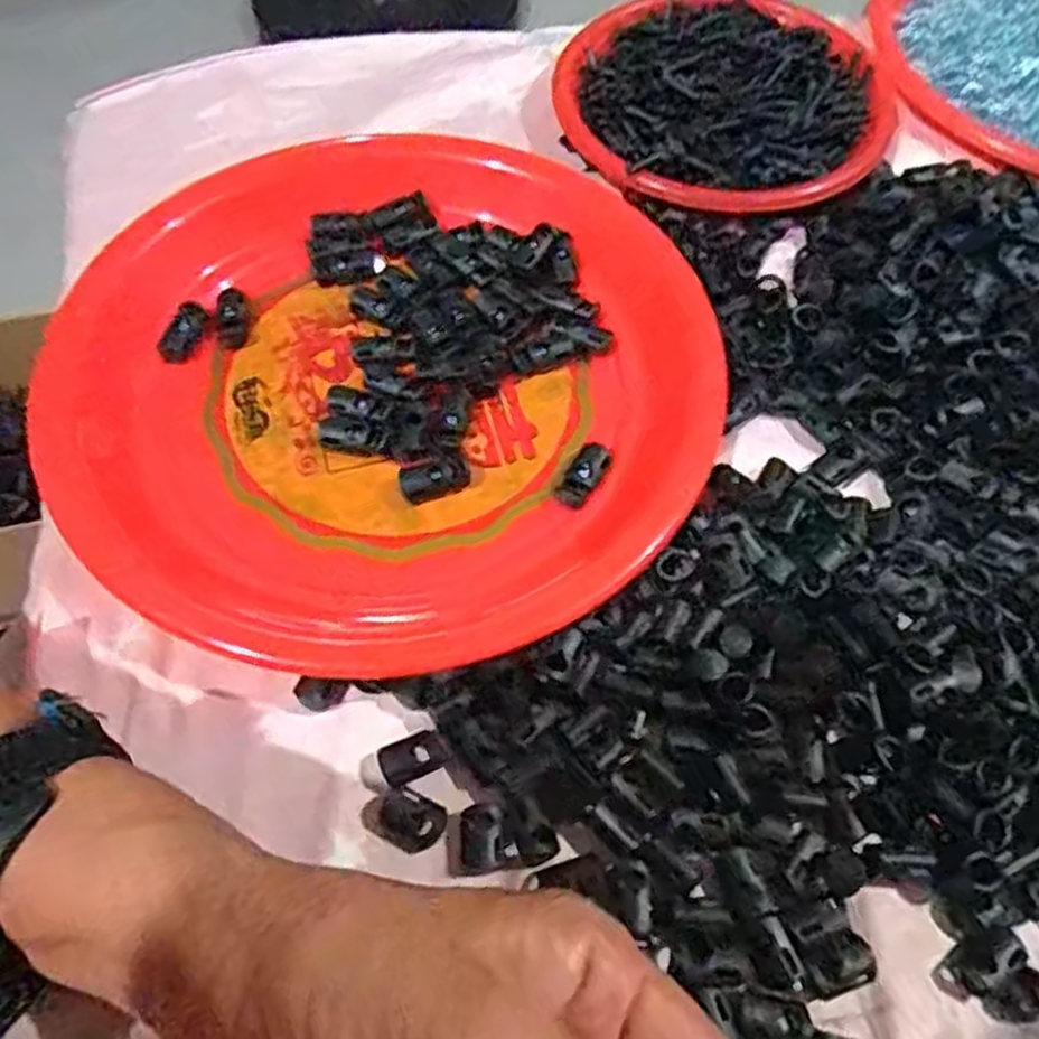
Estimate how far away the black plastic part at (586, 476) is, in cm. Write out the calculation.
Edges: (603, 445), (563, 505)
Actual size: about 2.8 cm
Size in pixels = sqrt((603 - 563)^2 + (505 - 445)^2) = 72 px
Focal length: about 890 px
Depth = focal length * actual size / size in pixels = 890 * 2.8 / 72 = 34.6 cm
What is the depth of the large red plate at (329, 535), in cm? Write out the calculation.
Edges: (30, 406), (727, 406)
Actual size: about 28.4 cm
Size in pixels = 727 - 30 = 697 px
Depth = focal length * actual size / size in pixels = 890 * 28.4 / 697 = 36.3 cm
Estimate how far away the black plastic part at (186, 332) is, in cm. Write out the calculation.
Edges: (202, 305), (167, 362)
Actual size: about 2.9 cm
Size in pixels = sqrt((202 - 167)^2 + (362 - 305)^2) = 67 px
Depth = focal length * actual size / size in pixels = 890 * 2.9 / 67 = 38.5 cm
